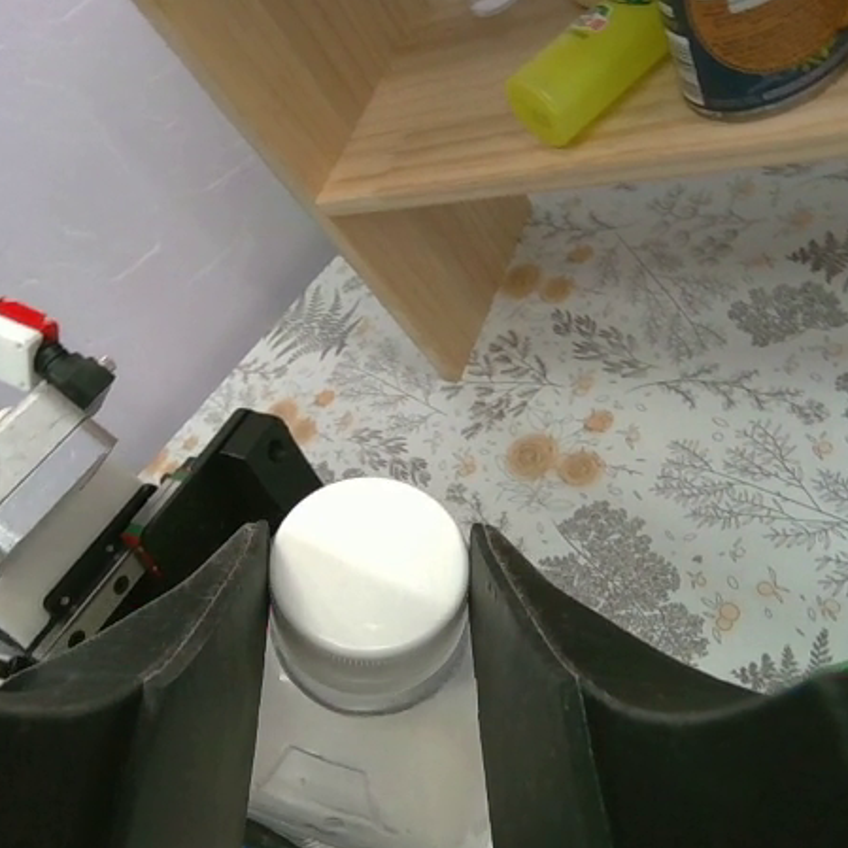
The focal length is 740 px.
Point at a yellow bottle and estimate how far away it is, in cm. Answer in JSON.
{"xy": [561, 89], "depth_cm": 35.3}
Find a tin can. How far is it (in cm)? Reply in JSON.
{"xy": [754, 50], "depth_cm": 29.2}
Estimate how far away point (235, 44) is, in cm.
41.9
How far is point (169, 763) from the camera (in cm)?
7.6
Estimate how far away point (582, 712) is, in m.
0.068
